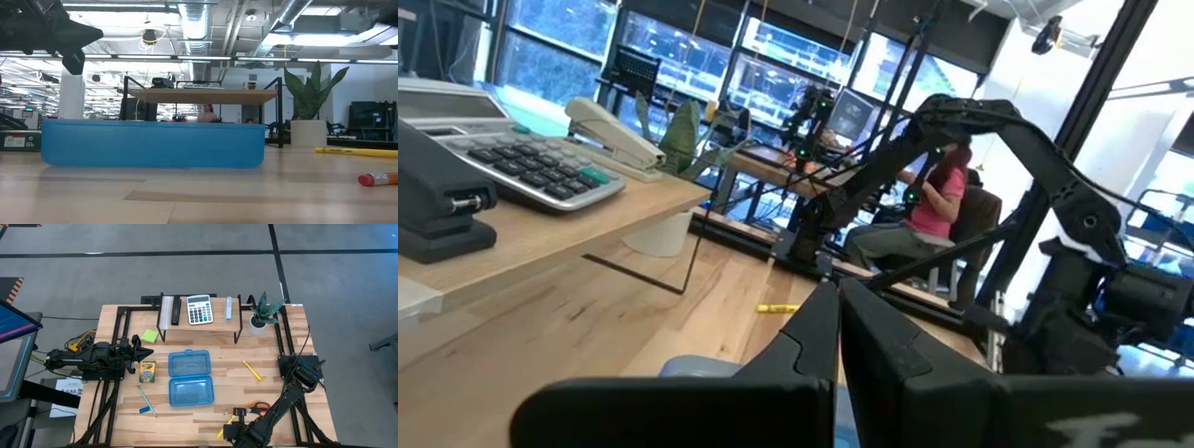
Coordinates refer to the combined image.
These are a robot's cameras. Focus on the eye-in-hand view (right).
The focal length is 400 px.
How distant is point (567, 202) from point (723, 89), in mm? 3635 mm
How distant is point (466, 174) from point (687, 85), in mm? 3762 mm
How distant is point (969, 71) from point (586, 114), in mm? 4092 mm
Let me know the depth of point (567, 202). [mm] 277 mm
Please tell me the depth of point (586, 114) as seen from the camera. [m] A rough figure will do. 0.44 m
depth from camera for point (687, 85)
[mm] 3637 mm
